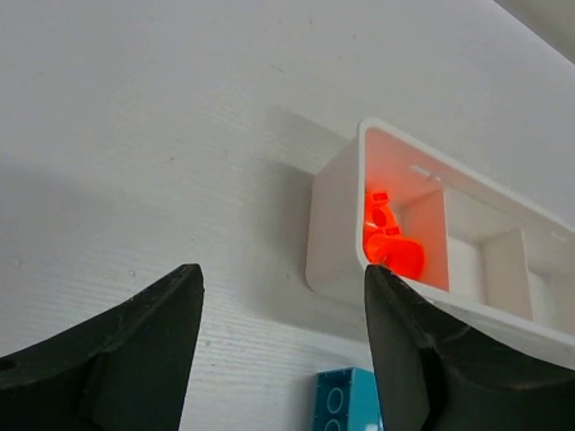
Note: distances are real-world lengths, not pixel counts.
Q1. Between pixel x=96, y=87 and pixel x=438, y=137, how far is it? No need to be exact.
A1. 278 millimetres.

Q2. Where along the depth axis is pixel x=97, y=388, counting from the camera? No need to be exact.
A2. 75 millimetres.

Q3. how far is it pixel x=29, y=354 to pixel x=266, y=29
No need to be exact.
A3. 312 millimetres.

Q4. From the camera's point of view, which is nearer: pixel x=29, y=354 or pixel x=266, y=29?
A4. Pixel x=29, y=354.

